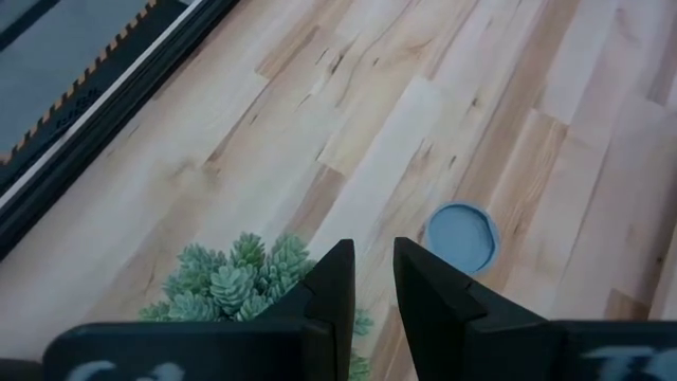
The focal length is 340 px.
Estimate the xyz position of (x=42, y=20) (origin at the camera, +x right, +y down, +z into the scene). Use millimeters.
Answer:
(-1292, -751, 1469)

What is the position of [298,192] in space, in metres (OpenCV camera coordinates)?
(-0.042, -0.002, 0.336)

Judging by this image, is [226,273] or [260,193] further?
[260,193]

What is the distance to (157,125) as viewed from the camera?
35.3 cm

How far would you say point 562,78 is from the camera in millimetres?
395

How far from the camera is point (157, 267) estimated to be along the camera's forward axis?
0.31 m

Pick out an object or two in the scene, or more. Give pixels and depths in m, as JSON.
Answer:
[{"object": "plant", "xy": [238, 280], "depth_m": 0.177}]

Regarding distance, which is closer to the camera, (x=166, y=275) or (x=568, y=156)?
(x=166, y=275)

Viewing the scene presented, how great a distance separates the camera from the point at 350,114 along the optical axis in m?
0.37

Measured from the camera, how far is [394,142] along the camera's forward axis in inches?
14.13

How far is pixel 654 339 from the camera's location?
3.5 centimetres

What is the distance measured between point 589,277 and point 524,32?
0.29 metres

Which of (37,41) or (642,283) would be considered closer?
(642,283)

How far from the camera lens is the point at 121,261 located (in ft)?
1.01

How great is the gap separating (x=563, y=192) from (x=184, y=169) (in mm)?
383

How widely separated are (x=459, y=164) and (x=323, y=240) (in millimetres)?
161

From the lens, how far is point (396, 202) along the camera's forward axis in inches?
13.25

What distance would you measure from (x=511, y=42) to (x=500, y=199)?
0.20 m
